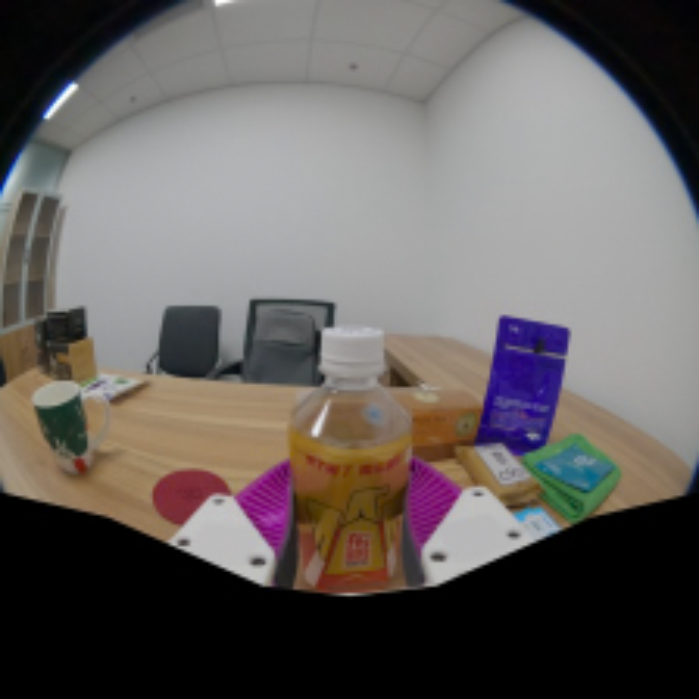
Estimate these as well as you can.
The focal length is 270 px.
Is a wooden table in the frame? Return a boolean. true
Tell me the distance from the camera to pixel (435, 160). (in inches) Digits only. 58.2
dist pixel (366, 550) to pixel (313, 522) (inches)? Digits only. 1.2
